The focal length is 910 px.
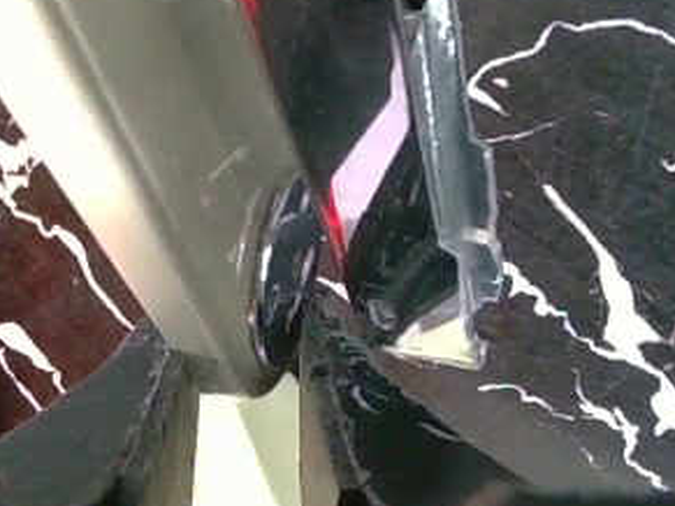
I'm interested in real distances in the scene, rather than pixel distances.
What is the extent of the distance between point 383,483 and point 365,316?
0.059 meters

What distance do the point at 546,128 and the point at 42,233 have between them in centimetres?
15.6

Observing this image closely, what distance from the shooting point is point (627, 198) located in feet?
0.547

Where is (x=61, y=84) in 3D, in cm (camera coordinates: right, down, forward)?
(-2.4, -1.5, 7.7)

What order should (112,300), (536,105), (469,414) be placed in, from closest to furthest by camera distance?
(536,105) < (469,414) < (112,300)

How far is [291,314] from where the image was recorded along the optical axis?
0.127 metres

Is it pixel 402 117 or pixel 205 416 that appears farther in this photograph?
pixel 205 416

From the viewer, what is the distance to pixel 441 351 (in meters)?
0.135

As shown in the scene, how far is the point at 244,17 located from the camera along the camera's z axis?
0.094 metres

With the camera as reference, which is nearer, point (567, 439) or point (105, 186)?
point (105, 186)

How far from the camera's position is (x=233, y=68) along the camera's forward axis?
0.096 metres

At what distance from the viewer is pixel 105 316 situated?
0.829 ft

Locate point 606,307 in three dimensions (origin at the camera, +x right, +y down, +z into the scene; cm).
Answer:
(4.9, 1.0, 17.3)

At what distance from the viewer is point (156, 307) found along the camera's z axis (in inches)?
4.13

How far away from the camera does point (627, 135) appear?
0.165 metres

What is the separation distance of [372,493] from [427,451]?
0.62 inches

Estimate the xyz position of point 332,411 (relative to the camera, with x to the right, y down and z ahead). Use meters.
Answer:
(-0.001, 0.017, 0.096)

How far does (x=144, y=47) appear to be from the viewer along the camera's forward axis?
8.2 centimetres

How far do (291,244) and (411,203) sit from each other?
0.055 ft

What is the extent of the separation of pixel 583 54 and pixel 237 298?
90 mm

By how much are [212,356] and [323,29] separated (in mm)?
43

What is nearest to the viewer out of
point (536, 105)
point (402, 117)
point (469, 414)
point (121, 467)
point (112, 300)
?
point (121, 467)
